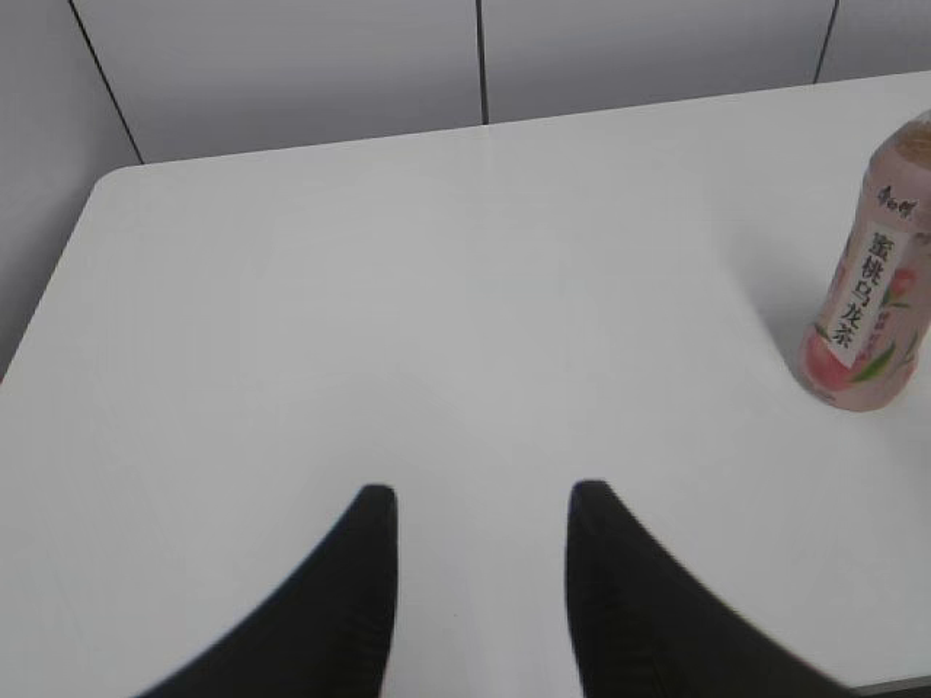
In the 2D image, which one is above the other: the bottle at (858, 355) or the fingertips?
the bottle at (858, 355)

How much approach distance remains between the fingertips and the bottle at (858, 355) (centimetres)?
28.3

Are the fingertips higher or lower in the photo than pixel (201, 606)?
higher

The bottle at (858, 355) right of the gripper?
yep

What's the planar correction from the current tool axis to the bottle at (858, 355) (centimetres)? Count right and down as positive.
22.3, 9.3

